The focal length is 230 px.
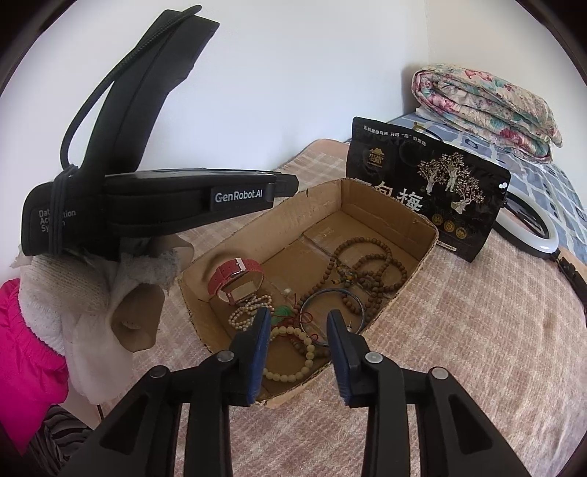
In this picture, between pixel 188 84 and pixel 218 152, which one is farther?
pixel 218 152

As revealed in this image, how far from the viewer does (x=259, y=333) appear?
0.316 feet

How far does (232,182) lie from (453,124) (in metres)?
1.071

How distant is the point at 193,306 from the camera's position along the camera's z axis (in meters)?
0.212

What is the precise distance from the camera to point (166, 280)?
9.2 cm

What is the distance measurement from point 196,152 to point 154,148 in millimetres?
79

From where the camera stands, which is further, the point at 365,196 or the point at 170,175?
the point at 365,196

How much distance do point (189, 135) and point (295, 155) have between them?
0.273 m

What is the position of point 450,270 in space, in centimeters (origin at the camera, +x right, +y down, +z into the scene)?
(21.1, 2.1, 25.6)

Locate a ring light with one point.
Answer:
(528, 228)

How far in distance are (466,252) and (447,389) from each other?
278mm

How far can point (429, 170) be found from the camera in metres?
0.243

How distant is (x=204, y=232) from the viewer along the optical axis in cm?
36.3

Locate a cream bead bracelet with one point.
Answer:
[294, 367]

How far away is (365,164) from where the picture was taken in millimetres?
308

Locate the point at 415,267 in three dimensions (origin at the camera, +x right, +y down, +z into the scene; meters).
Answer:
(0.153, 0.015, 0.260)

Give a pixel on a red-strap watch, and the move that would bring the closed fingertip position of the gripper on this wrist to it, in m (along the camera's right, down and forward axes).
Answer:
(235, 273), offset (-0.061, -0.018, 0.092)

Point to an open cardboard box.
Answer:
(423,252)

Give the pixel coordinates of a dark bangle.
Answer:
(304, 305)

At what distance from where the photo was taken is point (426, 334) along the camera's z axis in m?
0.208

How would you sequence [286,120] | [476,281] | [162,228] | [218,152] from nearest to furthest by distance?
[162,228] < [476,281] < [218,152] < [286,120]

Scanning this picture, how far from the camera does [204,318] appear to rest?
0.715ft
